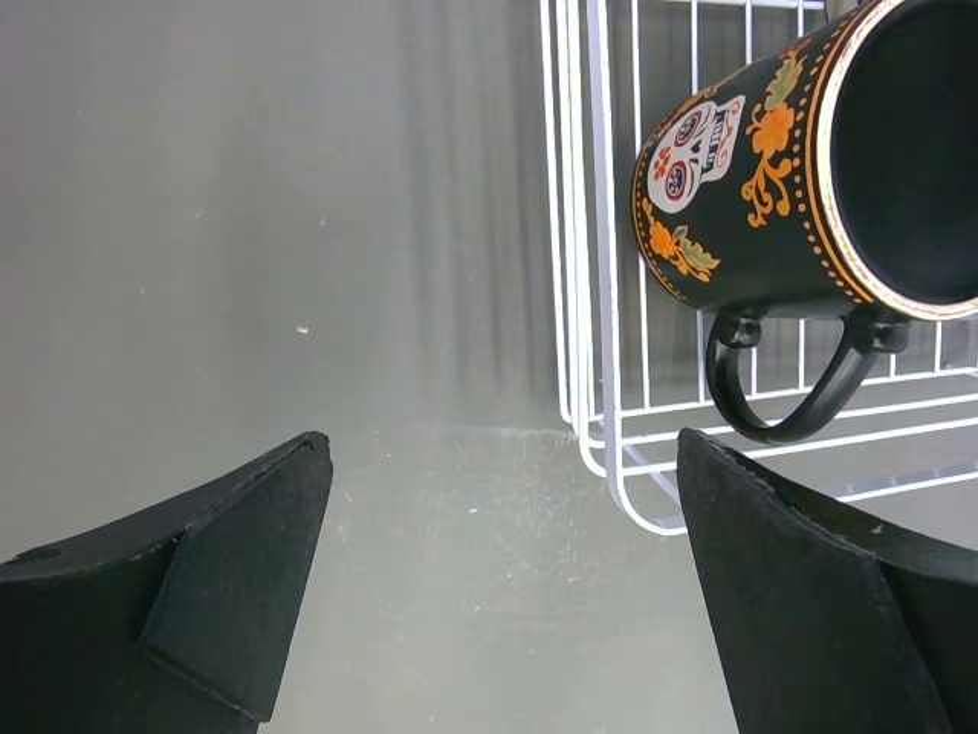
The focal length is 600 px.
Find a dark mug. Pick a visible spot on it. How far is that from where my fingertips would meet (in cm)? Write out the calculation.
Where the fingertips would meet: pixel (500, 445), depth ~ 14.9 cm
Dark mug: pixel (806, 190), depth ~ 17.5 cm
Forward = object depth - fingertip depth = 17.5 - 14.9 = 2.6 cm
Right of the fingertips ~ 9.0 cm
Down from the fingertips ~ -7.2 cm
Total distance = sqrt(forward**2 + right**2 + down**2) = sqrt(2.6**2 + 9.0**2 + (-7.2)**2) = 11.8 cm
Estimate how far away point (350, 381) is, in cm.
27.8
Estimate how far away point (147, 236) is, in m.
0.253
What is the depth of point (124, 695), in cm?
7.2
